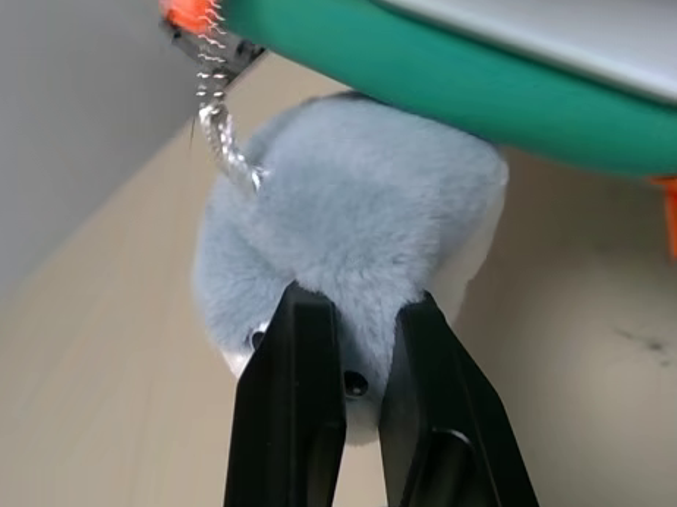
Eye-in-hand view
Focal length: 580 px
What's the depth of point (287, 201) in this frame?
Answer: 0.128 m from the camera.
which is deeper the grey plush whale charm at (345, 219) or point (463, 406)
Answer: The grey plush whale charm at (345, 219) is the more distant one.
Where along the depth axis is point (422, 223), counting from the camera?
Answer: Approximately 0.121 m.
